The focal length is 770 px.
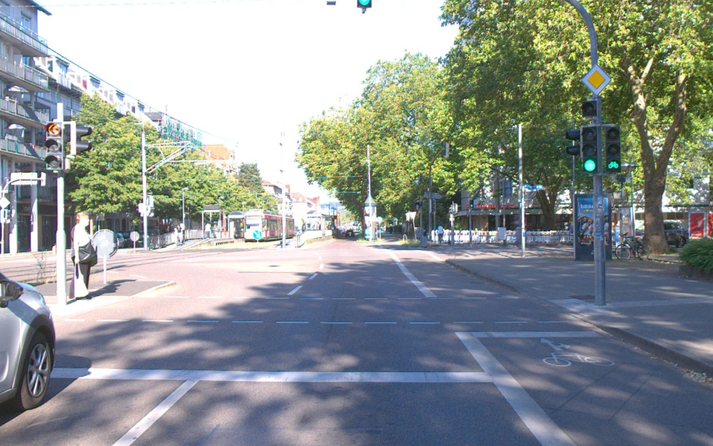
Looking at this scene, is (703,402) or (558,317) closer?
(703,402)

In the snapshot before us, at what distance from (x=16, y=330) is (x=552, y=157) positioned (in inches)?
2393

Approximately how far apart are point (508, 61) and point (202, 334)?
22677mm

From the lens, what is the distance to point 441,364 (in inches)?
341

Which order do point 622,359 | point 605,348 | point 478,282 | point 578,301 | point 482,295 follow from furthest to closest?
1. point 478,282
2. point 482,295
3. point 578,301
4. point 605,348
5. point 622,359

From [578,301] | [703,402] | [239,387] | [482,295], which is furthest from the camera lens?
[482,295]

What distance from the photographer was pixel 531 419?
6325 millimetres

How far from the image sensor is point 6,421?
6114mm

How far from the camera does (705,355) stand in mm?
8291

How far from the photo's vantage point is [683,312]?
40.9ft

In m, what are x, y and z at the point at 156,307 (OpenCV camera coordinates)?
(-3.73, 1.50, 14.54)

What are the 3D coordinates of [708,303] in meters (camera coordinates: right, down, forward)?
(6.19, 1.36, 13.26)

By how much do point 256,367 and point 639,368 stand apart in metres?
4.22

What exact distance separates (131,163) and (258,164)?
24.5 m

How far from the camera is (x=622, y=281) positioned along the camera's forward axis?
60.7ft

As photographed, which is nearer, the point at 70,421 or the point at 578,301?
the point at 70,421

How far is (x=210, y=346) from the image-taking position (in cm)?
988

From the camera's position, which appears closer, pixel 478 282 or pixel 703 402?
pixel 703 402

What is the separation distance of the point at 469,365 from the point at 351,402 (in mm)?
2157

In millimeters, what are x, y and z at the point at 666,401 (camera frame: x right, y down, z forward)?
(2809, 1540, 6859)

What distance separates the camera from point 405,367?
8460 mm

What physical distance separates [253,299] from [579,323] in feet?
23.2

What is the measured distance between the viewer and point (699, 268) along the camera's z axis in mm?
18743
